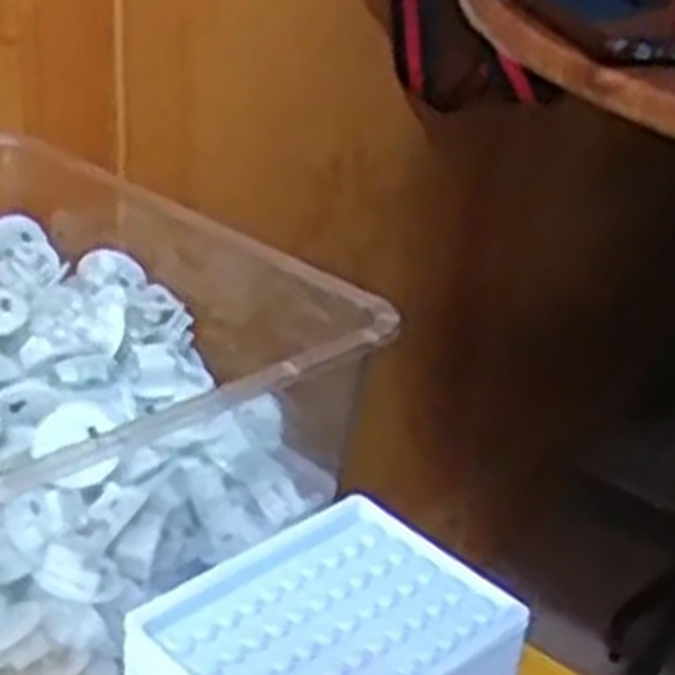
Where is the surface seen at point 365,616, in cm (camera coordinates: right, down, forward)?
(1.1, 10.9, 51.1)

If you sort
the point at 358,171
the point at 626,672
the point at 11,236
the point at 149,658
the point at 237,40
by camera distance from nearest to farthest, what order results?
the point at 149,658, the point at 11,236, the point at 237,40, the point at 358,171, the point at 626,672

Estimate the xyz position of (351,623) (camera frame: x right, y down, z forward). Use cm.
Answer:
(0.6, 11.1, 50.6)

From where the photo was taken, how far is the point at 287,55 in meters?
0.88

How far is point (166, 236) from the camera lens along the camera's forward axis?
2.120 ft

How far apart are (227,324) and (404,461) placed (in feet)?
2.04

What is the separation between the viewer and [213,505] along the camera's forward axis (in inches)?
21.63

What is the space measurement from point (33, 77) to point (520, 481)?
34.53 inches

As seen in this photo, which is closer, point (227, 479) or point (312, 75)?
point (227, 479)

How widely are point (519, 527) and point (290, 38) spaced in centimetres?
79.3

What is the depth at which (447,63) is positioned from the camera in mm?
911

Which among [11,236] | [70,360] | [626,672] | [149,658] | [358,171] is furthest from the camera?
[626,672]

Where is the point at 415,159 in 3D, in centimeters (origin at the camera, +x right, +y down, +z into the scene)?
(6.0, -13.7, 101.1)

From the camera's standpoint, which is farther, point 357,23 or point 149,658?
point 357,23

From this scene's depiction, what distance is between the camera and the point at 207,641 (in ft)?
1.61

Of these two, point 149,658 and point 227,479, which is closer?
point 149,658

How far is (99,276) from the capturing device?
62.4cm

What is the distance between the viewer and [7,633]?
1.525ft

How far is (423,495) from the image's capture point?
4.137ft

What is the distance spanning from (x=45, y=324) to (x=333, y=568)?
6.29 inches

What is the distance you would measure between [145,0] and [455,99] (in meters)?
0.26

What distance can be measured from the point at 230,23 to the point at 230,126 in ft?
0.21

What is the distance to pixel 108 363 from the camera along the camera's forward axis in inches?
21.63
